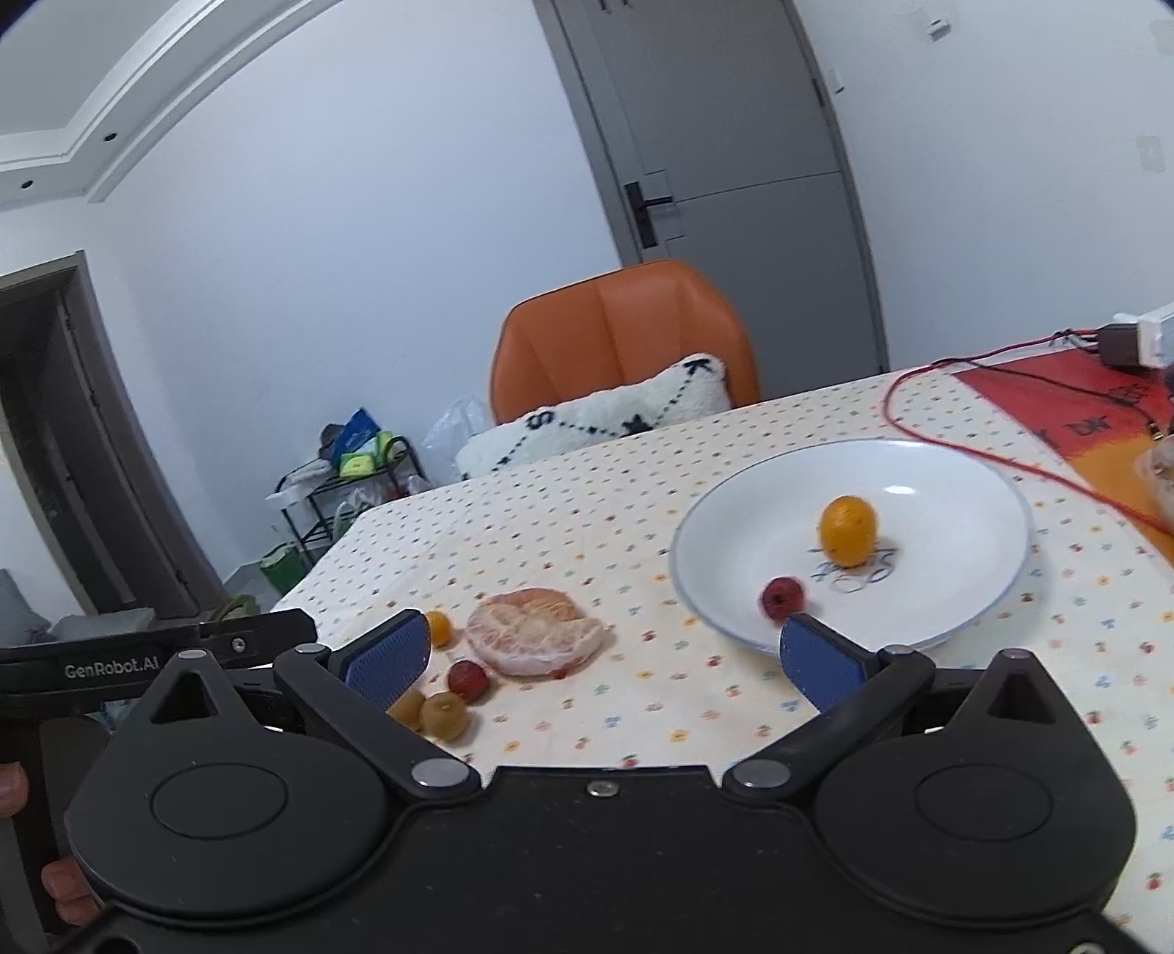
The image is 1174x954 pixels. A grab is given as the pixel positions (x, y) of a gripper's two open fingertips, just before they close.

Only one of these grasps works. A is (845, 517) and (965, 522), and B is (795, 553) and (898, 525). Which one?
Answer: B

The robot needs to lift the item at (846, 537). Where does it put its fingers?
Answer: [[802, 559], [893, 528]]

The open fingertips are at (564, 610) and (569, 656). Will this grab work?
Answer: No

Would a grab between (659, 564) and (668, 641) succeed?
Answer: No

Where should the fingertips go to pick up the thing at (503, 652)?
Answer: [[464, 653], [593, 611]]

